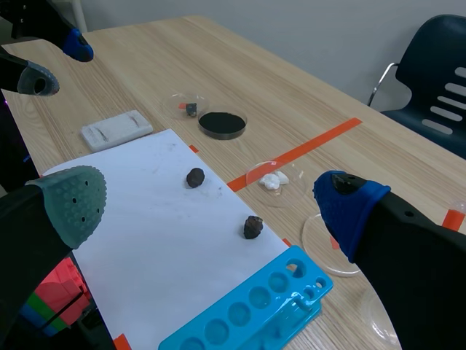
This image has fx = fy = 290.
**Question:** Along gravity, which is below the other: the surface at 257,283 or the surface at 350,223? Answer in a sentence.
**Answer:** The surface at 257,283 is lower.

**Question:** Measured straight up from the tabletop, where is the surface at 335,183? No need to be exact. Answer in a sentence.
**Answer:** Its height is 24 centimeters.

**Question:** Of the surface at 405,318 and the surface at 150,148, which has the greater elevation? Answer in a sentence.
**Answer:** It's the surface at 405,318.

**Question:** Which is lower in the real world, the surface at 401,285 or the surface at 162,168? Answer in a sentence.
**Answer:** It's the surface at 162,168.

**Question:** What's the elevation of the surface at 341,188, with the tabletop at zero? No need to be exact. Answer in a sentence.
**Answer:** Its height is 24 centimeters.

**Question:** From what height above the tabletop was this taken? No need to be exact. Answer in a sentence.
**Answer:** The camera is at 31 centimeters.

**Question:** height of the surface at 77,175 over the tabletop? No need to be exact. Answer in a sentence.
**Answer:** Its height is 24 centimeters.

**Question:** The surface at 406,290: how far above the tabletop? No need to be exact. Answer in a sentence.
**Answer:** It's 24 centimeters up.

